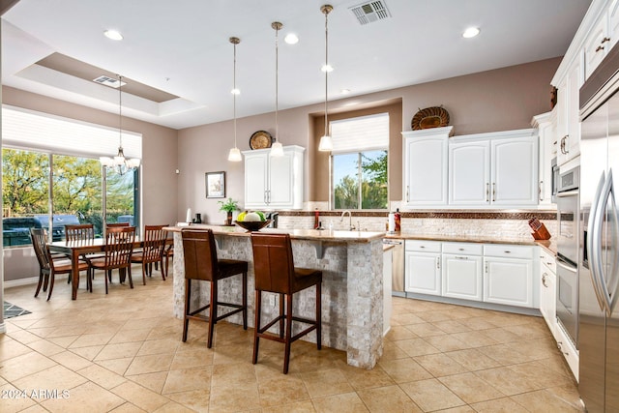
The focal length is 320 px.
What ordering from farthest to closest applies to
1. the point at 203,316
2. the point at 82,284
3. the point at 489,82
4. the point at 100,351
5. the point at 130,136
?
the point at 130,136 > the point at 82,284 > the point at 489,82 > the point at 203,316 > the point at 100,351

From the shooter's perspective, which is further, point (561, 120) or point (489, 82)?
point (489, 82)

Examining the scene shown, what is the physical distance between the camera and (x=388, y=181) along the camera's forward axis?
5.25m

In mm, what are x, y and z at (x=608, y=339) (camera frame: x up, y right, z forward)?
(-643, 1443, 1520)

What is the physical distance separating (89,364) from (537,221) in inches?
194

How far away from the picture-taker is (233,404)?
205 cm

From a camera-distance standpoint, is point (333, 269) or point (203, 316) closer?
point (333, 269)

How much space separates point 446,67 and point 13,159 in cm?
673

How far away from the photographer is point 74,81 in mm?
5133

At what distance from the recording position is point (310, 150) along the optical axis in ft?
19.0

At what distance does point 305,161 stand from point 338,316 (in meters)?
3.47

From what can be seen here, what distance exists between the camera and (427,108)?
4664mm

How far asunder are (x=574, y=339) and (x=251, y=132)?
5747mm

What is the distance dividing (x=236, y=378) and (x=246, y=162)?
4278 mm

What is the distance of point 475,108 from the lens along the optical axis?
441cm

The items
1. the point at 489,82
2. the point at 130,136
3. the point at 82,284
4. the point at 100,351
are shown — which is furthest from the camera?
the point at 130,136

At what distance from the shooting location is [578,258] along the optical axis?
76.0 inches

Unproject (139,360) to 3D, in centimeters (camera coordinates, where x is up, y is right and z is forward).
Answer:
(-128, -141, 262)

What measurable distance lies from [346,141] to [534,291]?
3.54 m

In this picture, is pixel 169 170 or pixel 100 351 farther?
pixel 169 170

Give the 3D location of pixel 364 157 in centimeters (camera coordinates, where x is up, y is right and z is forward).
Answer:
(87, 96, 555)

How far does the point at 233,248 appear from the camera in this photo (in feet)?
11.2

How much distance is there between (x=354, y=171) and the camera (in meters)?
5.63
